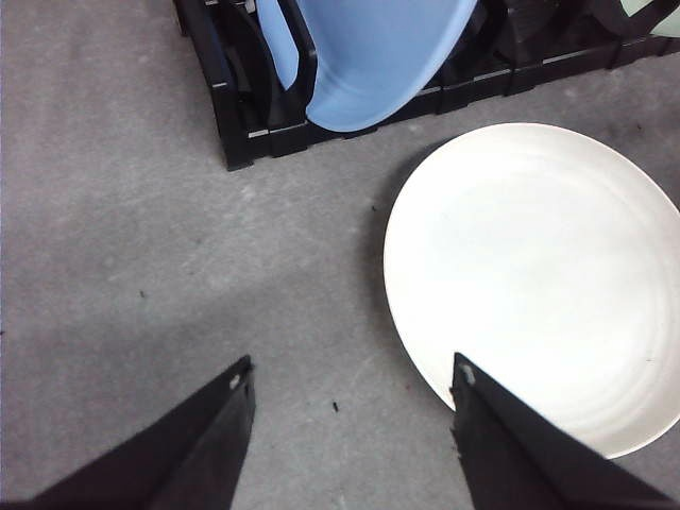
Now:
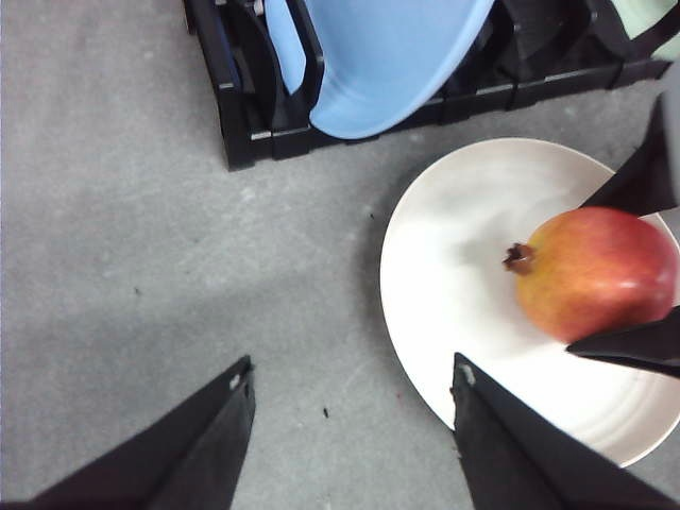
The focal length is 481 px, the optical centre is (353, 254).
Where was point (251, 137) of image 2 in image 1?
[248, 135]
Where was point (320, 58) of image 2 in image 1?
[312, 52]
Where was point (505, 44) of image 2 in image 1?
[499, 28]
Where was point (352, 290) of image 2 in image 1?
[356, 284]
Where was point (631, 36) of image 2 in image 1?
[629, 13]
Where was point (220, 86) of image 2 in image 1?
[213, 85]
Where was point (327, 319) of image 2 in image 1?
[333, 313]
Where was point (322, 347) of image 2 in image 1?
[329, 342]
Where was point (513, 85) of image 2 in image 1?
[511, 70]
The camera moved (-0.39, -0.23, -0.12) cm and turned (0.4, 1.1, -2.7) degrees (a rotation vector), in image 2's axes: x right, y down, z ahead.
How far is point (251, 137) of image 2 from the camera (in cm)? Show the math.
Same point in image 1: (248, 135)
Lens distortion: small
Corrected for the turn = (248, 135) rotated by (-0.4, -1.1, 2.7) degrees = (244, 133)
Shift in x = 244 - 251 = -7 px, too small to triangulate
Estimated depth ~ 29.4 cm
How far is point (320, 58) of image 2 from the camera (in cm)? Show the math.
Same point in image 1: (312, 52)
Lens distortion: small
Corrected for the turn = (312, 52) rotated by (-0.4, -1.1, 2.7) degrees = (312, 54)
Shift in x = 312 - 320 = -8 px, too small to triangulate
Estimated depth ~ 25.6 cm
